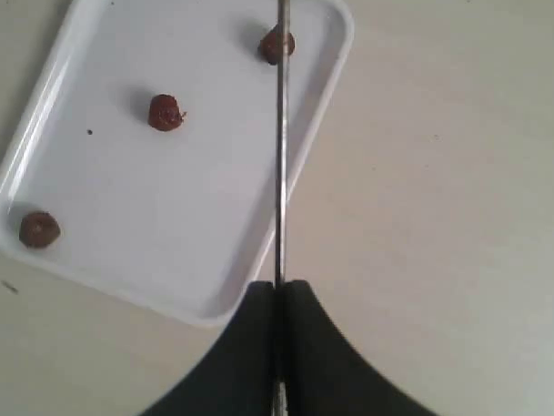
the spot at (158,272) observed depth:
327mm.
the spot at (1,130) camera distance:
323mm.
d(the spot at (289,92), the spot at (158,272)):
163mm.
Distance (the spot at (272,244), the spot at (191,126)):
105mm.
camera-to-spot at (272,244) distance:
329mm.
